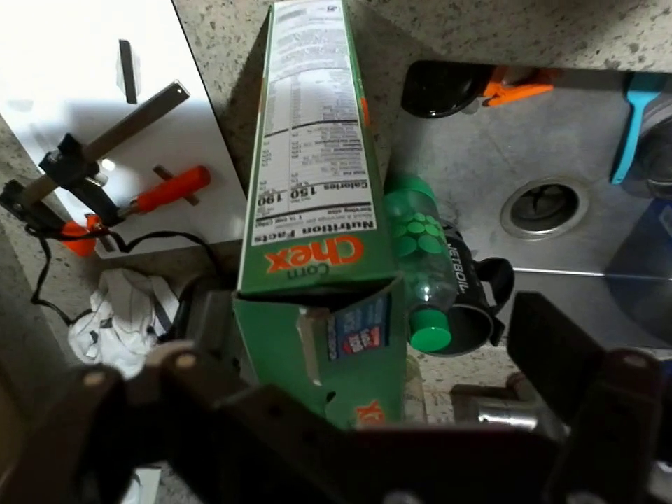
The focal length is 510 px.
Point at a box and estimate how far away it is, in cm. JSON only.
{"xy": [320, 312], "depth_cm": 19.0}
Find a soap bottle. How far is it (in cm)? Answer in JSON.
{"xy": [410, 201], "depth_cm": 64.2}
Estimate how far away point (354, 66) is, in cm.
30.2
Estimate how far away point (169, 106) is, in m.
0.449
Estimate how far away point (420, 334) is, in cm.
52.7
